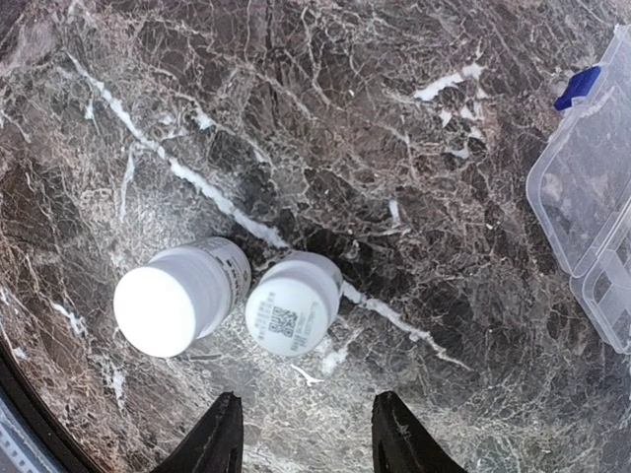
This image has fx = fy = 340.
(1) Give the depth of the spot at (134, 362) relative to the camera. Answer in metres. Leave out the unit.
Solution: 0.159
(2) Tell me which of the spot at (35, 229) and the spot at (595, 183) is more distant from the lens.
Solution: spot at (35, 229)
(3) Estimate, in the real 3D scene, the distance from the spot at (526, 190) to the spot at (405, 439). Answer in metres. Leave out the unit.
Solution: 0.126
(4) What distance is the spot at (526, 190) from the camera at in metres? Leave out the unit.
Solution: 0.135
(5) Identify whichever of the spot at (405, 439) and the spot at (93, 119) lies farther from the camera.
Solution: spot at (93, 119)
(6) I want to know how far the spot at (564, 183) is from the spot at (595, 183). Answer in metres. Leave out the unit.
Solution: 0.023
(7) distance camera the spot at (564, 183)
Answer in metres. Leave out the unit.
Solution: 0.132
